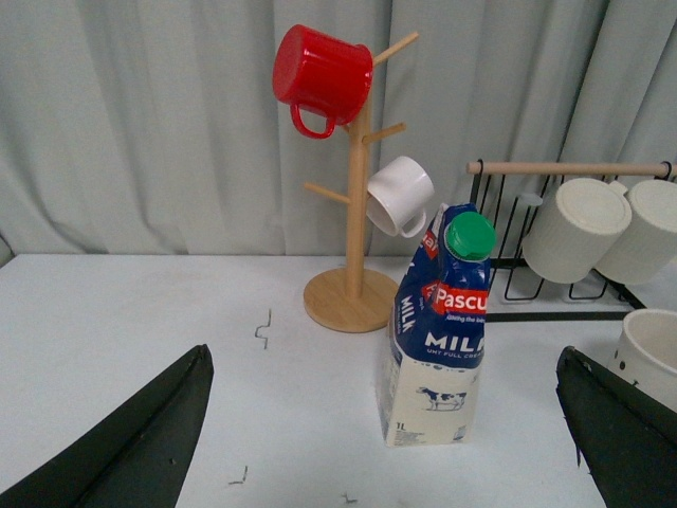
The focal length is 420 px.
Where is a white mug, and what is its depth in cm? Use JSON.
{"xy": [401, 193], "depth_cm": 46.4}
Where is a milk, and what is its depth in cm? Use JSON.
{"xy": [439, 329], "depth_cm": 27.9}
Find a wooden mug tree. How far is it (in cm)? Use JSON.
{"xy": [359, 243], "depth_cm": 48.5}
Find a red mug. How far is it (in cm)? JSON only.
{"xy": [323, 69], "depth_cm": 35.3}
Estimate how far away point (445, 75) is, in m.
0.465
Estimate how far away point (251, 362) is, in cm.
44.9
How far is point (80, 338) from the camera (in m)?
0.476
